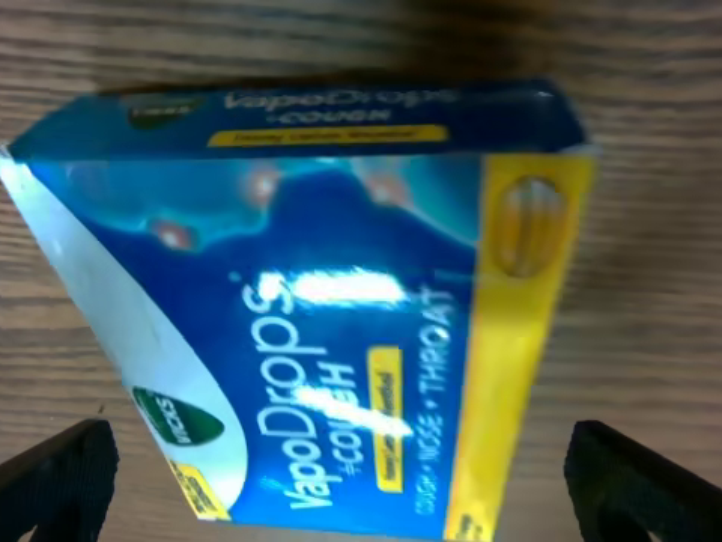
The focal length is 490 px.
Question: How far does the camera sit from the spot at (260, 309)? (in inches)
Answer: ~2.9 inches.

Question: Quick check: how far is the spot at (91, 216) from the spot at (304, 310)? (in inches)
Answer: ~1.3 inches.

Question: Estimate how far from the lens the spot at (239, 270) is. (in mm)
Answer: ~69 millimetres.

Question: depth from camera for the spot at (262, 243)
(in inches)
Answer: ~2.6 inches.

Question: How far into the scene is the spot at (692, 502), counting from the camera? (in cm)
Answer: ~6.5 centimetres.

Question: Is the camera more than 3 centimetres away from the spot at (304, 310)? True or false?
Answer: True.

